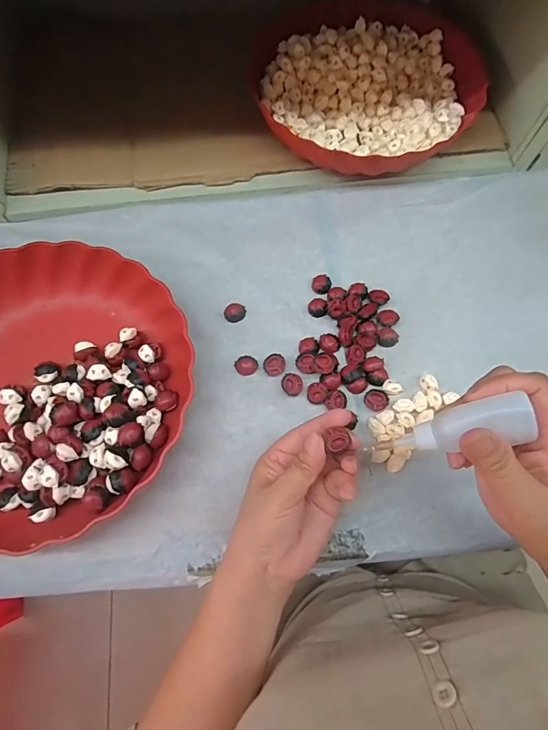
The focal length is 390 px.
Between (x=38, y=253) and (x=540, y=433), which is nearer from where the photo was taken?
(x=540, y=433)

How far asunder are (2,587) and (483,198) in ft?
1.905

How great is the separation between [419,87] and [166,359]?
0.425 metres

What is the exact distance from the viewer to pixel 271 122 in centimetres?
40.3

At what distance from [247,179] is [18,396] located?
311 mm

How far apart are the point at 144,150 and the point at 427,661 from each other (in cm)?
52.7

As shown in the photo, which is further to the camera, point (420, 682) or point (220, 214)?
point (220, 214)

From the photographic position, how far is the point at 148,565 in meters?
0.304

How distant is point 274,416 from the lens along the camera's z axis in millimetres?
343

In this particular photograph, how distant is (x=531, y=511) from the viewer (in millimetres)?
213

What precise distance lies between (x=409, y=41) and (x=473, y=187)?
0.626 ft

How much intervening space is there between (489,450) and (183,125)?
0.481 metres

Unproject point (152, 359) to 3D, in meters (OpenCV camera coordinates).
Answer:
(-0.108, -0.005, 0.349)

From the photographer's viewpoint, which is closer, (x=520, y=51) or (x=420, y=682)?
(x=420, y=682)

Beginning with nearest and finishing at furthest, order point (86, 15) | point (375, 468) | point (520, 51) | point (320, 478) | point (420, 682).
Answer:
1. point (420, 682)
2. point (320, 478)
3. point (375, 468)
4. point (520, 51)
5. point (86, 15)

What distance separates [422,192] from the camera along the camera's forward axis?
43.4 centimetres

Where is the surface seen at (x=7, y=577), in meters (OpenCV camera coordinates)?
(-0.209, 0.167, 0.309)

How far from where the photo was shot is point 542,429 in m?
0.213

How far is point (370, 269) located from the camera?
398mm

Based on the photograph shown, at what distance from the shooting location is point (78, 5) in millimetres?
503

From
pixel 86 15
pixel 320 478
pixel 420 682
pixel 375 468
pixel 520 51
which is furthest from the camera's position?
pixel 86 15

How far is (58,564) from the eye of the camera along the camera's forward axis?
304 mm

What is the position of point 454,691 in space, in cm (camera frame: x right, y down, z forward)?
(9.2, 16.7, 20.1)
